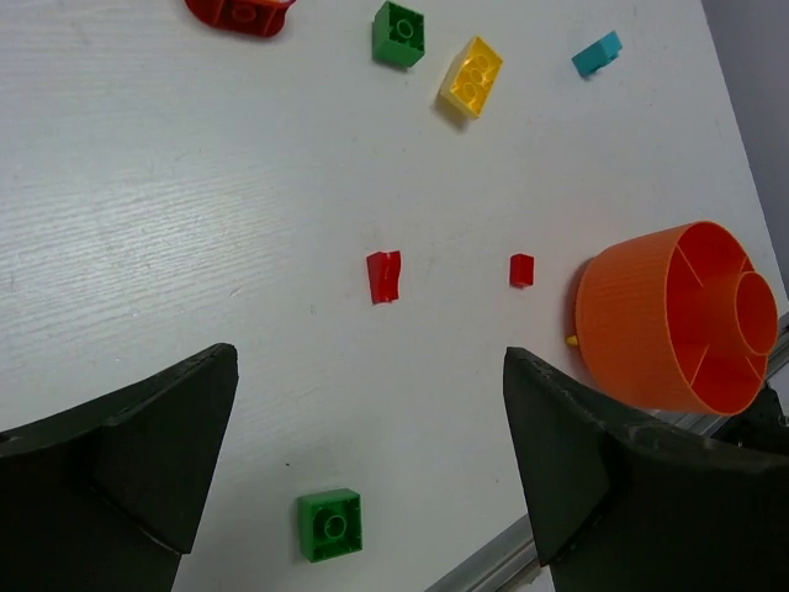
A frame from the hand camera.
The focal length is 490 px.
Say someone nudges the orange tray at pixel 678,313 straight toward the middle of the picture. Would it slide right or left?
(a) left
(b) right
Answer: a
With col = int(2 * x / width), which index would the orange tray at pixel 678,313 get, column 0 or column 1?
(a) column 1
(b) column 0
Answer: a
